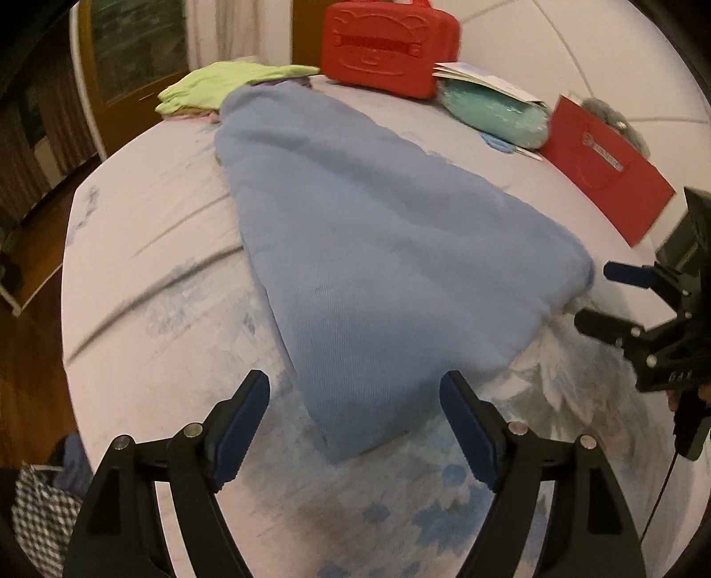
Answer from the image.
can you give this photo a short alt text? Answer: a robot gripper reaches toward a piece of blue fabric spread out on a bed.
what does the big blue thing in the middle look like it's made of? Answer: soft knit fabric
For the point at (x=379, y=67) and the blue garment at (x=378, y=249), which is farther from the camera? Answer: Between the point at (x=379, y=67) and the blue garment at (x=378, y=249), the one lying at greater depth is the point at (x=379, y=67).
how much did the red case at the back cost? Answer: i can't tell its price from a photo.
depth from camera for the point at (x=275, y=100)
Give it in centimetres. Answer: The point at (x=275, y=100) is at a depth of 26.7 cm.
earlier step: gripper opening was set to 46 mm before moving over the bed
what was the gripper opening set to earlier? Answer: 46 mm
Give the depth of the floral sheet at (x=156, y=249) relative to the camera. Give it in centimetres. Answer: Looking through the camera, the floral sheet at (x=156, y=249) is about 20.3 cm away.
